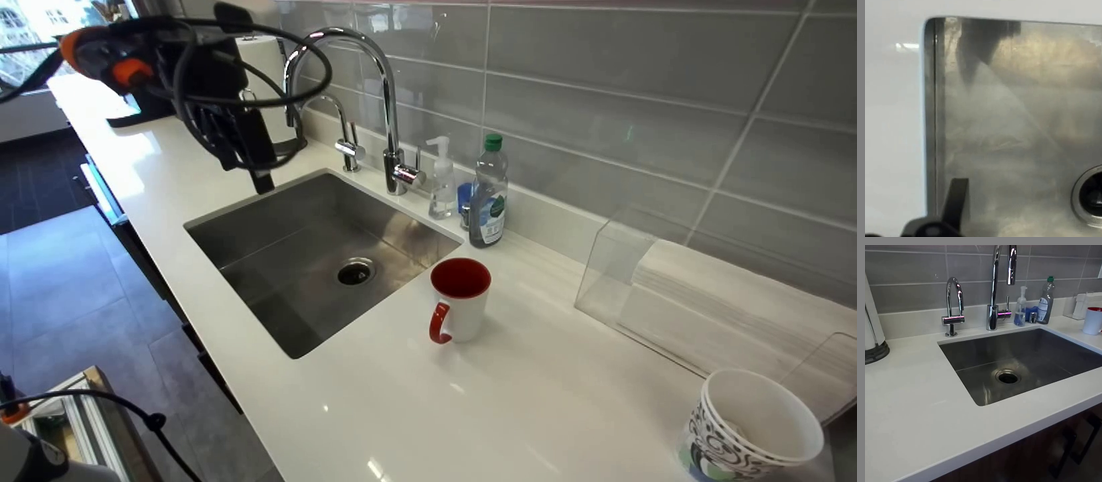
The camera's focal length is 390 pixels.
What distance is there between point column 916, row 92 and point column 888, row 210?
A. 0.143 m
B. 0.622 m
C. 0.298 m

A. 0.143 m

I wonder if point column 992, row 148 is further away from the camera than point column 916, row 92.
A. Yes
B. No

A. Yes

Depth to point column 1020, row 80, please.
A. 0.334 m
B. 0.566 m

B. 0.566 m

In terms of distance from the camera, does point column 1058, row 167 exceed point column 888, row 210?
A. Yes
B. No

A. Yes

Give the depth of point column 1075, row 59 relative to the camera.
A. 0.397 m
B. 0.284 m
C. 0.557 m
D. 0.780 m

C. 0.557 m

